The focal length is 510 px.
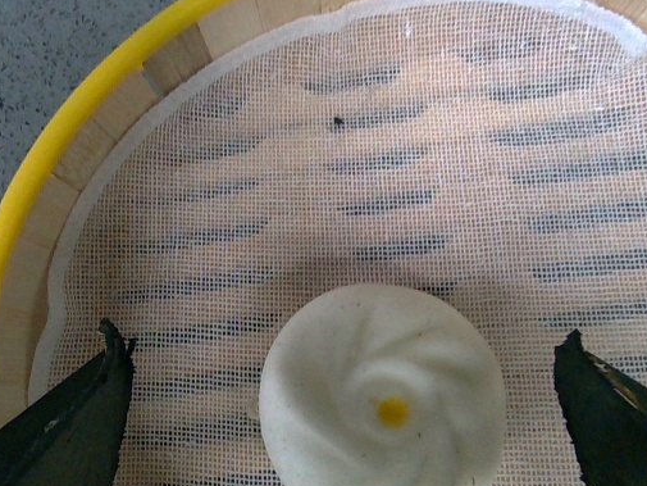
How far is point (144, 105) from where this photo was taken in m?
0.135

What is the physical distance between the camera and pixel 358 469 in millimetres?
95

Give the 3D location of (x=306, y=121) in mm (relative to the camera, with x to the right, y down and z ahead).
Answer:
(-5, -36, 153)

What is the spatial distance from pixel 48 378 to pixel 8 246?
35mm

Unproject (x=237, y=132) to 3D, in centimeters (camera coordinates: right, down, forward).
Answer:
(-2.6, -3.3, 15.2)

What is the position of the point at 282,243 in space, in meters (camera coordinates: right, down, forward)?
(-0.012, 0.000, 0.146)

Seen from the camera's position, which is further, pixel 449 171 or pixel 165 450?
pixel 449 171

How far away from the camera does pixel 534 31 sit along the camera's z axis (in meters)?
0.148

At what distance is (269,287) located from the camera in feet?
0.465

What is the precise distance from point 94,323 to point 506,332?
11.0cm

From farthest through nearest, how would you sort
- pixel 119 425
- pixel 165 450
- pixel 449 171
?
1. pixel 449 171
2. pixel 165 450
3. pixel 119 425

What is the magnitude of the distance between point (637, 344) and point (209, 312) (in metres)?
0.112

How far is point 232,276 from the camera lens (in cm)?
14.3

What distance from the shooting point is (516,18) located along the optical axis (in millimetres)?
146

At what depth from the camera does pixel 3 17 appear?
0.199m

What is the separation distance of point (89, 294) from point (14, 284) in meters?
0.022

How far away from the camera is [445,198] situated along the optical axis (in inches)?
5.86

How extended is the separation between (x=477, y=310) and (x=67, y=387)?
0.102 metres

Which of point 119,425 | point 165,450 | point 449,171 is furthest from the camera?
point 449,171

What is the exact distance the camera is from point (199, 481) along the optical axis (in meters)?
0.127

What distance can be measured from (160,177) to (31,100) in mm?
86

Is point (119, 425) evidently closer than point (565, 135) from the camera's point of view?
Yes

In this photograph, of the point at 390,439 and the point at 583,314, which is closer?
the point at 390,439
